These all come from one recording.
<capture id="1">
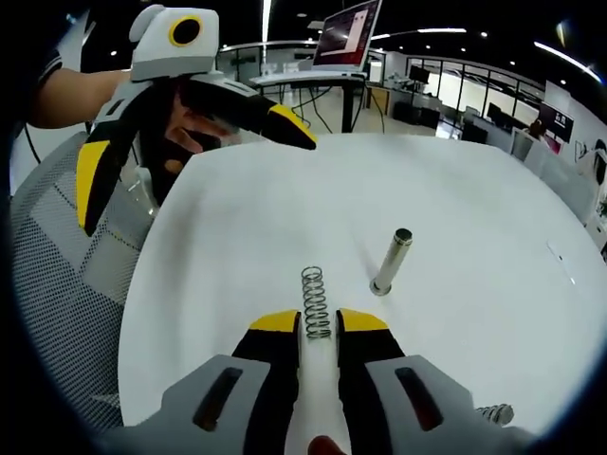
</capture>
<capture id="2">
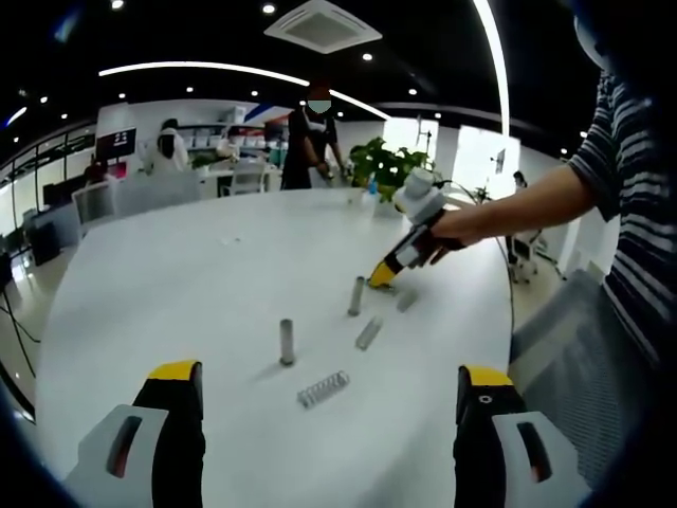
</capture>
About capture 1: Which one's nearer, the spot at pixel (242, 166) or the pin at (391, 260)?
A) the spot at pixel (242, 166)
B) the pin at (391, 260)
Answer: B) the pin at (391, 260)
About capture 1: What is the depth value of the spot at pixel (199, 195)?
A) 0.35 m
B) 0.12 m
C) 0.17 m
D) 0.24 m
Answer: D) 0.24 m
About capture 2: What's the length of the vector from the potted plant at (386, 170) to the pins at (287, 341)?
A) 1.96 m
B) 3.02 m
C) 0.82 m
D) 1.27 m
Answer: C) 0.82 m
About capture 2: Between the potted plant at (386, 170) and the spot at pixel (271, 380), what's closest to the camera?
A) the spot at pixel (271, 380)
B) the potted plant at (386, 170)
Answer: A) the spot at pixel (271, 380)
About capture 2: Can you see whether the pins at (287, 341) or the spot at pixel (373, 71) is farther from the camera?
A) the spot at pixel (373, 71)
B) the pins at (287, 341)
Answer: A) the spot at pixel (373, 71)
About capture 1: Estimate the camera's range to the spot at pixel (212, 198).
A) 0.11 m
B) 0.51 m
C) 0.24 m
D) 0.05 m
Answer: C) 0.24 m
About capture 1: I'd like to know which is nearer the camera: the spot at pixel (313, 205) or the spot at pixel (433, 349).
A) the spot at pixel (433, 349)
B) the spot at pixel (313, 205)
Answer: A) the spot at pixel (433, 349)
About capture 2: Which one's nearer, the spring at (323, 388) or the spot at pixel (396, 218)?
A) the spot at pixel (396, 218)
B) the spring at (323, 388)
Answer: B) the spring at (323, 388)
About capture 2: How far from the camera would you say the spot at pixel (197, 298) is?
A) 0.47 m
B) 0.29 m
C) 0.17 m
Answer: B) 0.29 m
